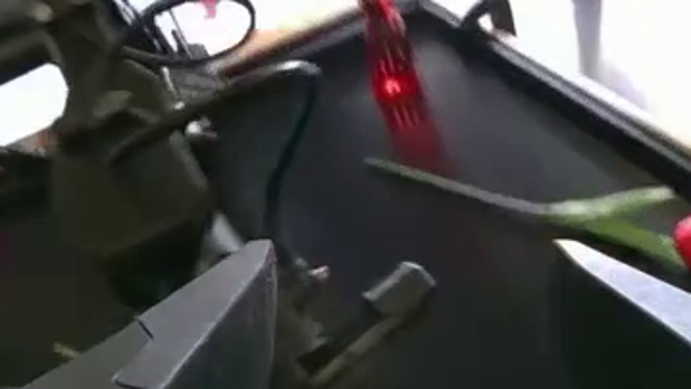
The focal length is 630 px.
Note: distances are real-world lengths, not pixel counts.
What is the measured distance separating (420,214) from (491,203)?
6.2cm

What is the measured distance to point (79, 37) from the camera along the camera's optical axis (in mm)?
369

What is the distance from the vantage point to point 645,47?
2096 millimetres

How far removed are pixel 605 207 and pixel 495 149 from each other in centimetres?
13.7

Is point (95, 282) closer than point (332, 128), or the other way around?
point (95, 282)

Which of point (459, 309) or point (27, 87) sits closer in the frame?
point (459, 309)

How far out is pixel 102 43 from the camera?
1.201 feet

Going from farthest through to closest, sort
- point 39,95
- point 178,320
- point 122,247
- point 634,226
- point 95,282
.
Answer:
1. point 39,95
2. point 95,282
3. point 634,226
4. point 122,247
5. point 178,320

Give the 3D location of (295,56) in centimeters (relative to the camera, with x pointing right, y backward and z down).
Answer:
(-6.5, -82.1, -18.2)

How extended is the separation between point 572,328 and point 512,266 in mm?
394

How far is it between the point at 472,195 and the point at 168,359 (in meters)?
0.493

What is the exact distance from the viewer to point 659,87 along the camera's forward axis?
6.309 feet

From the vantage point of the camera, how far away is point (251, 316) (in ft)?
0.286

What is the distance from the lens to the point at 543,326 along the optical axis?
0.430m

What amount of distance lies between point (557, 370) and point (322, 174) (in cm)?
30.6

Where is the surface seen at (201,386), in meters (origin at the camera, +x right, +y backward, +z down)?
(-0.015, -0.069, 0.021)

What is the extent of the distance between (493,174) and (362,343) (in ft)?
0.984

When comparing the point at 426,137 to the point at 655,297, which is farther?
the point at 426,137

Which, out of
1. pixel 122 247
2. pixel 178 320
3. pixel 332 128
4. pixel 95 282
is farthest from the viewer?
pixel 332 128

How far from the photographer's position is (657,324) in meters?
0.073

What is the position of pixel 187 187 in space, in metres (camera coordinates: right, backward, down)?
(-0.070, -0.283, -0.003)

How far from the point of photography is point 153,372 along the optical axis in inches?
2.52

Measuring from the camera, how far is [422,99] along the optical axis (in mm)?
680
